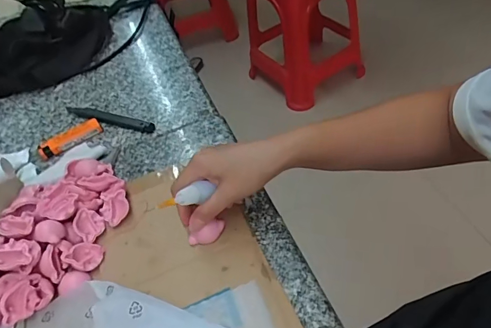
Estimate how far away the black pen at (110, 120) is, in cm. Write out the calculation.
Opposite edges: (66, 108), (155, 129)
True span across the view ≈ 12.6 cm
Span in the image = √((155 - 66)² + (129 - 108)²) = 91 px
Focal length ≈ 380 px
Depth = focal length · true span / span in the image = 380 · 12.6 / 91 = 52.6 cm
